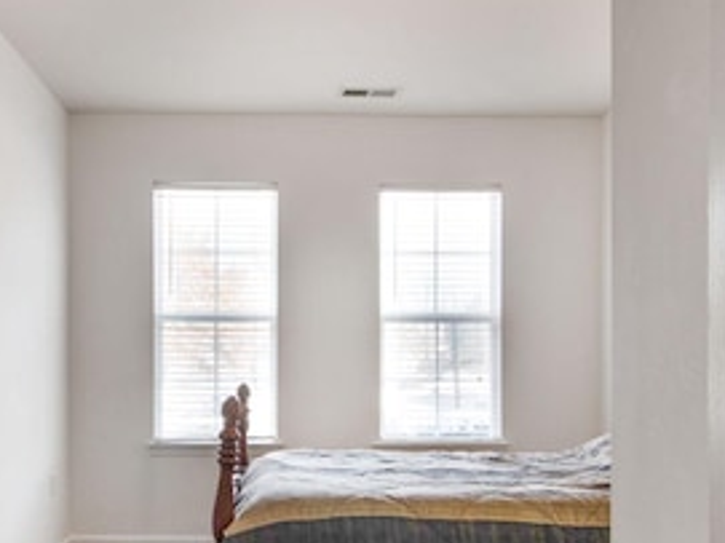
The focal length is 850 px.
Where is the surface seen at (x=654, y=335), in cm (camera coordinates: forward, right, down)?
(124, 40, 9)

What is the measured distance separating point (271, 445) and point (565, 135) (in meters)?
2.60

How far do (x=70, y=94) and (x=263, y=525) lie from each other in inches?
124

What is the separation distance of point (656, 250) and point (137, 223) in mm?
4261

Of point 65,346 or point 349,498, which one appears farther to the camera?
point 65,346

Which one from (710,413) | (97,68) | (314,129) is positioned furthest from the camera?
(314,129)

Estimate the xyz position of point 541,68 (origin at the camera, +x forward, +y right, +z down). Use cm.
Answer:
(461, 89, -101)

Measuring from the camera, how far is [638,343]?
1.30 m

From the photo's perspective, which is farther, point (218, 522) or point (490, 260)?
point (490, 260)

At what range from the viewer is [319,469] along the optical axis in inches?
134

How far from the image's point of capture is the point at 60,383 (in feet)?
15.7

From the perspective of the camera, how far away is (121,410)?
499cm

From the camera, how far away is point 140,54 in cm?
423

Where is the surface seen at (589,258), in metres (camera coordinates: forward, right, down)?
(5.41, 1.36, -0.06)

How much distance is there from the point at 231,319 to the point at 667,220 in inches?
163

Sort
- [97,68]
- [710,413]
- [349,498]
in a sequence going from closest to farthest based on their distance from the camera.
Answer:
[710,413] < [349,498] < [97,68]

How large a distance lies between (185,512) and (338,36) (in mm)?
2838

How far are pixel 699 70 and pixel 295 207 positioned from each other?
4193mm

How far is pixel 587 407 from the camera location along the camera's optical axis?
17.5 ft

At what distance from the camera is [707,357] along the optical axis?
1.05 metres

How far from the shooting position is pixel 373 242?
208 inches

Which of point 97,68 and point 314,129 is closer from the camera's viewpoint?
point 97,68

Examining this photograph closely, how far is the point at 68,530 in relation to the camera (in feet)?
15.8
